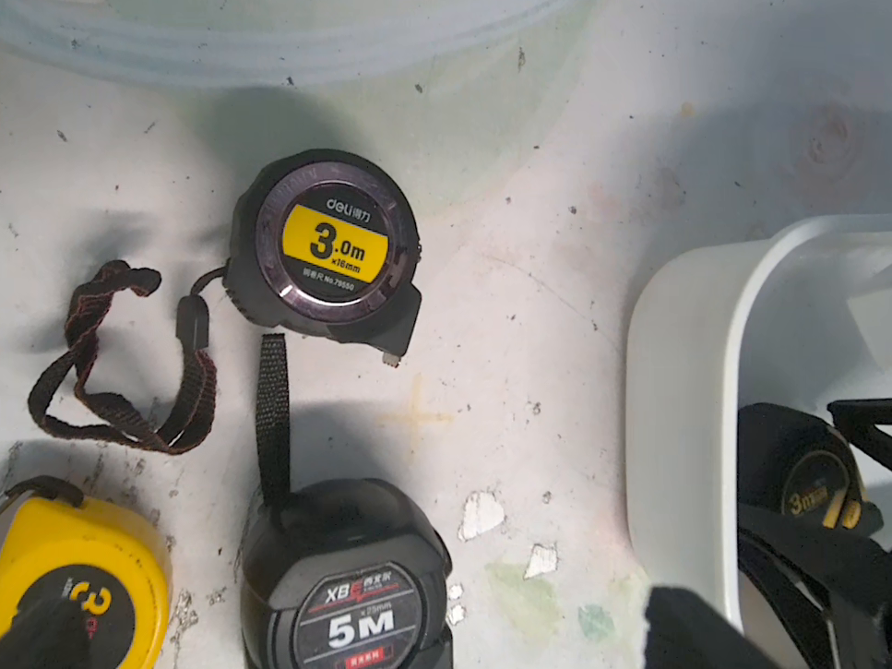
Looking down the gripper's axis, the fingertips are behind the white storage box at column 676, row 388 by eleven centimetres.
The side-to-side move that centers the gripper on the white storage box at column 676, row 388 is eleven centimetres to the right.
